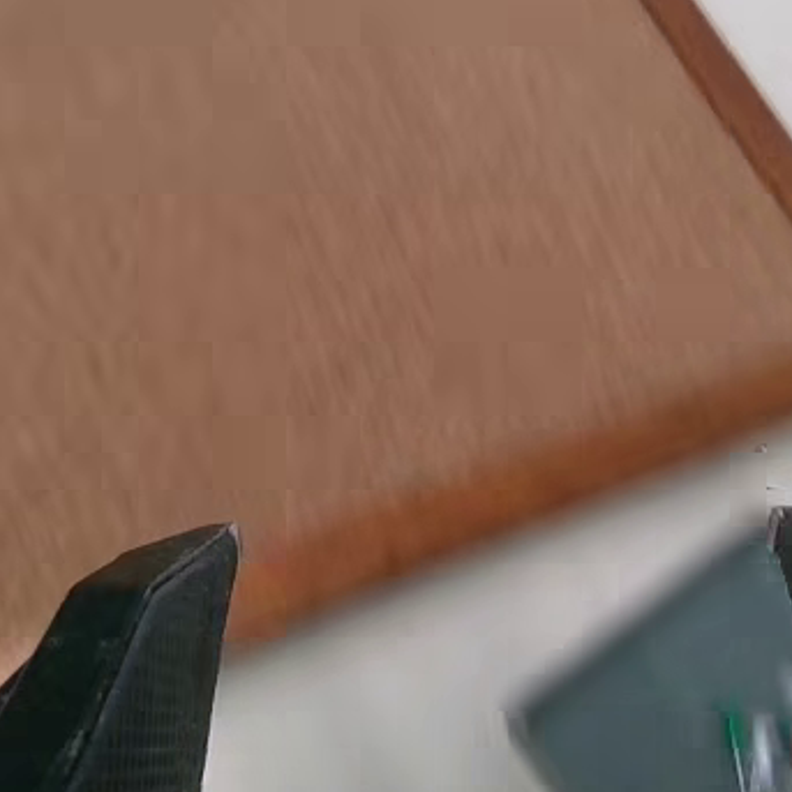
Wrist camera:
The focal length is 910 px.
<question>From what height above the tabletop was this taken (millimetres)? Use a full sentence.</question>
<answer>The camera is 212 millimeters above the tabletop.</answer>
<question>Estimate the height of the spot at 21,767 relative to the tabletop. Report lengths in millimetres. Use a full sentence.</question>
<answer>The spot at 21,767 is 144 millimeters above the tabletop.</answer>
